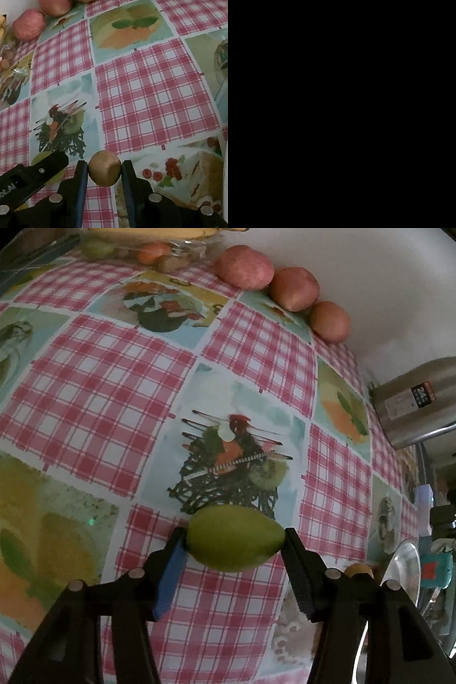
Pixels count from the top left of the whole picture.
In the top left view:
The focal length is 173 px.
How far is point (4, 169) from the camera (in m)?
0.250
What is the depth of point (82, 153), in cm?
19.6
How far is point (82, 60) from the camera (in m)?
0.242
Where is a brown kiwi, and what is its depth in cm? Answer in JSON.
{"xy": [104, 171], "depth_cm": 10.8}
